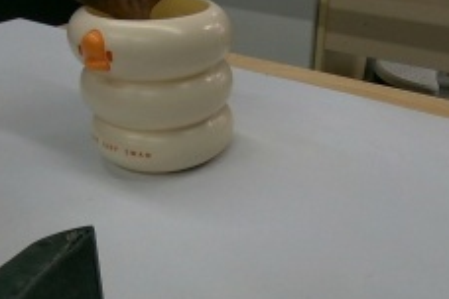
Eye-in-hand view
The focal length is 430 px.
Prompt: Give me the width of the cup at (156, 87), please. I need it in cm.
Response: 9 cm

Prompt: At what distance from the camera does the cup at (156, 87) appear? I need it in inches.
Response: 10 in

